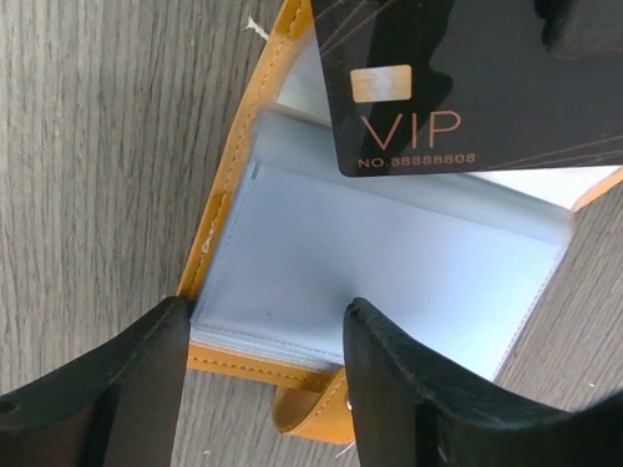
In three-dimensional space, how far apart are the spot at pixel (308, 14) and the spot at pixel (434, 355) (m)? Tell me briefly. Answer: That's roughly 0.072m.
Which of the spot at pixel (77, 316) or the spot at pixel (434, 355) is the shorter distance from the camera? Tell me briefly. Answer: The spot at pixel (434, 355) is the nearer one.
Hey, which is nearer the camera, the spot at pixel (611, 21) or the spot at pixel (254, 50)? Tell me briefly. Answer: The nearer one is the spot at pixel (611, 21).
